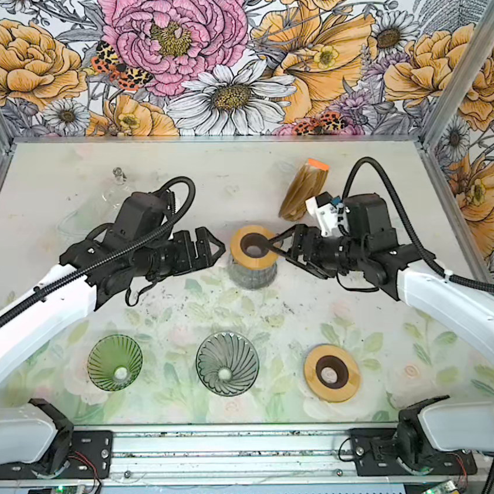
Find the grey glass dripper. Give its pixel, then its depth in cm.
(227, 364), 83.0 cm
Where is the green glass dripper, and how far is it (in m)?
(115, 361), 0.818 m
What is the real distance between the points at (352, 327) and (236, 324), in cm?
23.7
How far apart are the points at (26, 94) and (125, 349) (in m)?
0.727
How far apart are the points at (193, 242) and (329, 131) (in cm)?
72.6
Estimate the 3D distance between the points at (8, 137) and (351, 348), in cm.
103.0
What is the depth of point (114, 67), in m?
1.111
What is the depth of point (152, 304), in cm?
93.5
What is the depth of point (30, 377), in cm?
83.8
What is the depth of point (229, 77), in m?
1.140
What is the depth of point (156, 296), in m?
0.943
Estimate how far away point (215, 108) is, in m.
1.214
